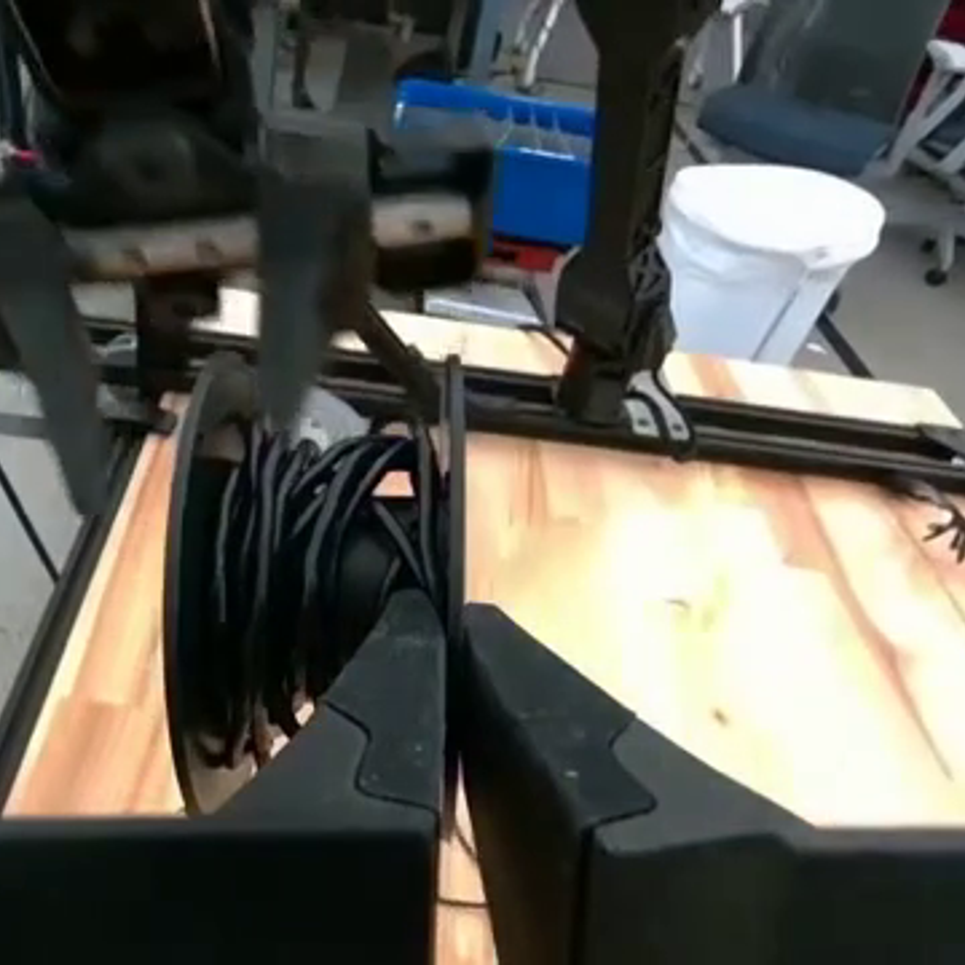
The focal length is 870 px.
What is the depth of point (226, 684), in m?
0.116
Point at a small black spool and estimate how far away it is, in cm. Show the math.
Location: (266, 620)
Endpoints: (164, 582), (459, 594)
Apparent span = √((459 − 164)² + (594 − 582)²) = 295 px
Actual span ≈ 3.7 cm
Distance = focal length × actual span ÷ apparent span = 870 × 3.7 ÷ 295 = 10.9 cm
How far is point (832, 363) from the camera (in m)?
2.598
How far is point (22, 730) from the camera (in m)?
0.464
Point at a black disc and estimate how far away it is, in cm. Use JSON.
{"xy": [223, 392], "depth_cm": 12.5}
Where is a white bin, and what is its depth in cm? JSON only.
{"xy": [773, 226], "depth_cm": 168.0}
